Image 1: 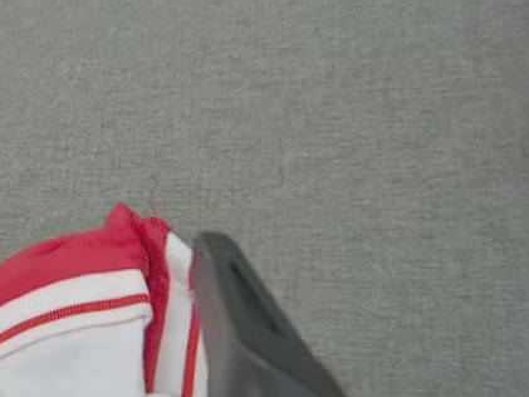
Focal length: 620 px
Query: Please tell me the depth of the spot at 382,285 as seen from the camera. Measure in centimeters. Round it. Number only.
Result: 21
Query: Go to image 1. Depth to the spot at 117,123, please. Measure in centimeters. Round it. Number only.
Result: 25
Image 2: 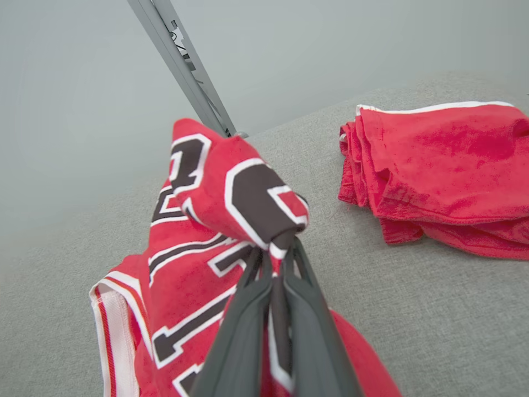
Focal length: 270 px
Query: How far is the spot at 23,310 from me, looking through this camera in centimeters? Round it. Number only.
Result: 31
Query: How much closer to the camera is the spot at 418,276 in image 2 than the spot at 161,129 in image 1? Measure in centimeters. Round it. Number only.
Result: 6
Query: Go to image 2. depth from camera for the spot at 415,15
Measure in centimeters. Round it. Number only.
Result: 51
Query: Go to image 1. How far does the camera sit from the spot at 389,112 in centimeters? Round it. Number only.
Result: 24
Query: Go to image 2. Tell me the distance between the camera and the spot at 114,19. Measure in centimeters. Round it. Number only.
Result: 48
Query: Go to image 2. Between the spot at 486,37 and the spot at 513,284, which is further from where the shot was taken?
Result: spot at 486,37
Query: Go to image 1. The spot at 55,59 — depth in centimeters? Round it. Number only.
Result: 27
